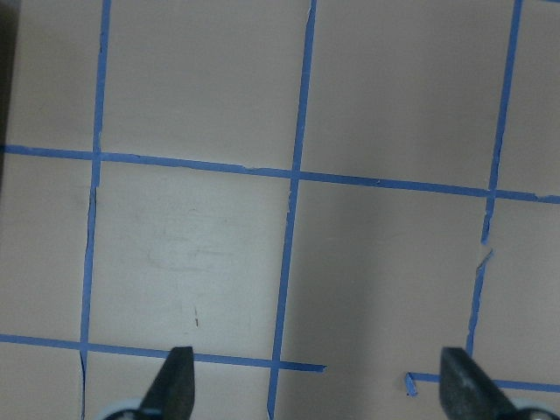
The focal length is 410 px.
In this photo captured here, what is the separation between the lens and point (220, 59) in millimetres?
483

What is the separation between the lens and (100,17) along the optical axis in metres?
0.478

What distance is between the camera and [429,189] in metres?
0.496

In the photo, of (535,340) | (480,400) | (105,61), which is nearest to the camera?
(480,400)

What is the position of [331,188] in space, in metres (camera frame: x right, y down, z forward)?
(0.060, -0.028, 0.496)

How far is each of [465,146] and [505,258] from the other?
14.9 cm

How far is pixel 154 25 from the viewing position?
0.479m

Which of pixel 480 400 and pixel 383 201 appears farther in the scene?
pixel 383 201

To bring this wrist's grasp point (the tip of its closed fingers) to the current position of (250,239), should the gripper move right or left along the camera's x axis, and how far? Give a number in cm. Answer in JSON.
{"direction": "left", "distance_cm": 5.1}

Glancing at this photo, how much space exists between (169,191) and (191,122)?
8.8 cm

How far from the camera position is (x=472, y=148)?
493mm

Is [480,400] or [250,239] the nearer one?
[480,400]

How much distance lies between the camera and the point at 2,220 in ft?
1.623

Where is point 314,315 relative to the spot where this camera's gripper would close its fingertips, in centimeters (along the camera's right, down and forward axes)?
(2.8, 7.2, 34.7)

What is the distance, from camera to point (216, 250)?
19.69 inches

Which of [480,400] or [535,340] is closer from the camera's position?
[480,400]

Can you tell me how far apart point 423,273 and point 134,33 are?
0.454m

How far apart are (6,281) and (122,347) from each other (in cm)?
16.4

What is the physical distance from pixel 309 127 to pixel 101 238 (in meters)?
0.287

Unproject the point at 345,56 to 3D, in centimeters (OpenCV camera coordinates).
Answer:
(7.5, -18.5, 48.4)

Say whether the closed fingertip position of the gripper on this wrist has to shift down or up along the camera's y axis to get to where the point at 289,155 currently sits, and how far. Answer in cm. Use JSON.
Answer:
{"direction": "up", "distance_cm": 12.6}

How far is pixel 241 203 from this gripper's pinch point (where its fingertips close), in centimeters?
34.8

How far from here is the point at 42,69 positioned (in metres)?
0.481

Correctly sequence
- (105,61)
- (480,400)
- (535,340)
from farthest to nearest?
(535,340) → (105,61) → (480,400)

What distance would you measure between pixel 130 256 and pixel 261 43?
0.303 meters

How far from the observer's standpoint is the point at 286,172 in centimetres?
49.4

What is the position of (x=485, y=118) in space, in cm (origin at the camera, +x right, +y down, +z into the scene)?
(24.5, -11.3, 49.1)
